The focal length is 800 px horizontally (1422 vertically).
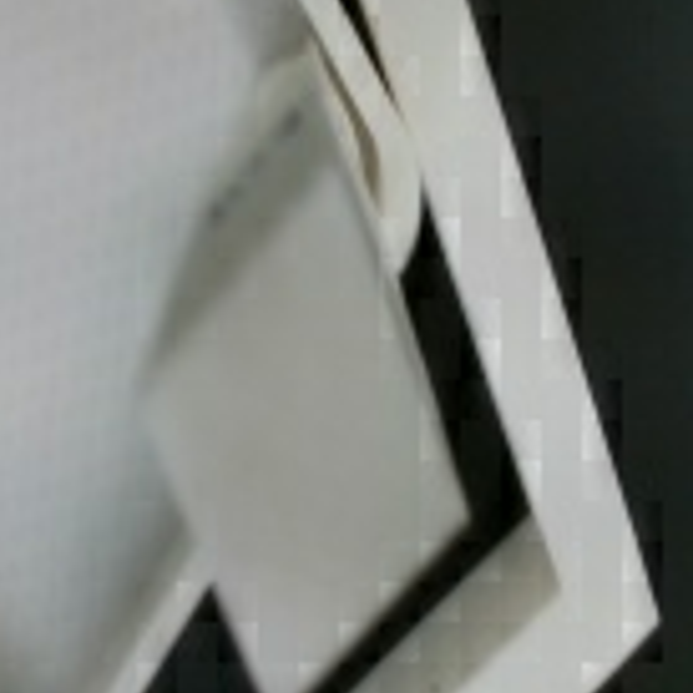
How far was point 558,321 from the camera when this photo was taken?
20.5cm

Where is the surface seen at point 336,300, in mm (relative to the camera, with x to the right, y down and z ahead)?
(-1, -3, 96)

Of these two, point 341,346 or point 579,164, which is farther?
point 579,164

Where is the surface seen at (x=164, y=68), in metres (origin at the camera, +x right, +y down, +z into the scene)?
(-0.049, -0.042, 0.214)

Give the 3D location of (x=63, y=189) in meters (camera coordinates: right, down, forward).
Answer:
(-0.078, -0.024, 0.218)

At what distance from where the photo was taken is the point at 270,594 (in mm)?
101

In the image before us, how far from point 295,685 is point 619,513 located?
0.447 feet

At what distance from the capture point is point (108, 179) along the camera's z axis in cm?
21.8

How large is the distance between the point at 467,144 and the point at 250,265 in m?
0.111

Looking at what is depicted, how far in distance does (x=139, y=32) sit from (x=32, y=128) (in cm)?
3.3

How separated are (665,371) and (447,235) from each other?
79 millimetres

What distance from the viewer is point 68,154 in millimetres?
216

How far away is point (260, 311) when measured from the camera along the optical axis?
0.096 meters

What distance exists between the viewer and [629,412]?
238 millimetres

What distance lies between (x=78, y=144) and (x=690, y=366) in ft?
0.582

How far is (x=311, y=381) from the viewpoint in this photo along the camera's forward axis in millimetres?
97

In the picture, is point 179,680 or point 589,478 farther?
point 179,680

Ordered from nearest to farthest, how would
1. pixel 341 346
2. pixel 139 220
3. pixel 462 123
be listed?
pixel 341 346 < pixel 462 123 < pixel 139 220

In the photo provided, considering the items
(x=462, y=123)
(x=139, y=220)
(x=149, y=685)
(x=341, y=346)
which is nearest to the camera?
(x=341, y=346)

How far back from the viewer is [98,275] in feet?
0.729

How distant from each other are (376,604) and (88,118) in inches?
5.73

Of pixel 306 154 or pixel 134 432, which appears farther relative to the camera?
pixel 134 432

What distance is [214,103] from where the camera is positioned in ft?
0.710
